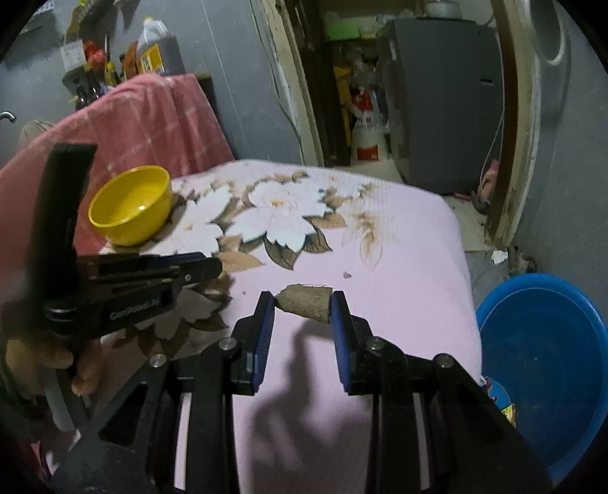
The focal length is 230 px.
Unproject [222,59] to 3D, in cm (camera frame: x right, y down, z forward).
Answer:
(-22.1, -51.8, 48.6)

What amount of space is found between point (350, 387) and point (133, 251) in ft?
1.050

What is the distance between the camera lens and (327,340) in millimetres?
145

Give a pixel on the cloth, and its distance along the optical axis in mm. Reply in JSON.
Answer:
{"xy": [403, 247], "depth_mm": 186}

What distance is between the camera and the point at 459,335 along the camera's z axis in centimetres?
12.5

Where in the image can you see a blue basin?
(543, 365)

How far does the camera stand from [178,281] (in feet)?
0.463

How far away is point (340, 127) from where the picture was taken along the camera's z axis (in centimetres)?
133.2

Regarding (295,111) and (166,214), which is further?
(295,111)

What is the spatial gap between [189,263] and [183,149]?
0.412 metres

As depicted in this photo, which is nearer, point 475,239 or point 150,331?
point 150,331

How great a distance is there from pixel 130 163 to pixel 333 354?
44.8 centimetres

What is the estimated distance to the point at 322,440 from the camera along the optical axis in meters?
0.096

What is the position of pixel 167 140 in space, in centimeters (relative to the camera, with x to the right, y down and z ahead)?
(-28.3, -21.8, 40.8)

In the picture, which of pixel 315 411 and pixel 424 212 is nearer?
pixel 315 411

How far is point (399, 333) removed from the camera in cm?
13.7

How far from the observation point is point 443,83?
0.640m

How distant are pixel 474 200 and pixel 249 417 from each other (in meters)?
1.216

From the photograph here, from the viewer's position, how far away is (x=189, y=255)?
0.637 ft

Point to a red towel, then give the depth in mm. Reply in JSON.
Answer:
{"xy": [152, 114], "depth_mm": 356}
